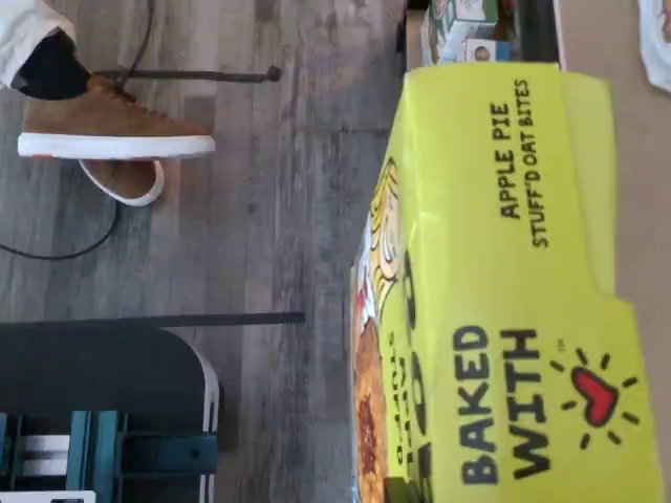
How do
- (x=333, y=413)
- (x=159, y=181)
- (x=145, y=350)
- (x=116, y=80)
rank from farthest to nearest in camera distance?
1. (x=116, y=80)
2. (x=159, y=181)
3. (x=333, y=413)
4. (x=145, y=350)

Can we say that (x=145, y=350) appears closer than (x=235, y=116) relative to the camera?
Yes

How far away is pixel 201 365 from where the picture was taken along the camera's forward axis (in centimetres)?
70.9

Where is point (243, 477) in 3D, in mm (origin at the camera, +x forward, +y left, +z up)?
(982, 156, -331)

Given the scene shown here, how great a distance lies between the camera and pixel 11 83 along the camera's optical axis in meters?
0.97

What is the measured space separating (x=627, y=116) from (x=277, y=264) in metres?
0.78

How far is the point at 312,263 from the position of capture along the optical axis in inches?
42.91

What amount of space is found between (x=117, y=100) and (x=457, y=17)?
52.3cm

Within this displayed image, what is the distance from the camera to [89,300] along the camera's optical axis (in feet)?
3.47

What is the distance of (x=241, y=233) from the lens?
110.1 cm

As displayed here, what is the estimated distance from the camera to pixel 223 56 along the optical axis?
120.7cm

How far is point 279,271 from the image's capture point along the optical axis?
1083 mm

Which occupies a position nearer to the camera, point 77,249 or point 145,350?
point 145,350

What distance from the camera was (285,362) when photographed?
1037 millimetres

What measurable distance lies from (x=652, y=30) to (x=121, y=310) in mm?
908

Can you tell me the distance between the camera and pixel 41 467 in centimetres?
66.1

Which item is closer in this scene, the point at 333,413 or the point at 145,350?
the point at 145,350

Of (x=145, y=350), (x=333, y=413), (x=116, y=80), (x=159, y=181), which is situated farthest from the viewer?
(x=116, y=80)

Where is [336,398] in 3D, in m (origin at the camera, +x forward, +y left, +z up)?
(1.023, 0.014, -0.220)

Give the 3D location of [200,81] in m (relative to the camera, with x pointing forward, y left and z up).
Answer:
(1.190, 0.269, 0.340)

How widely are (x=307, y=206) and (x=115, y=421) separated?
1.906ft

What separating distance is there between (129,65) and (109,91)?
0.809ft

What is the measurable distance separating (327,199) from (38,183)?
1.672 ft
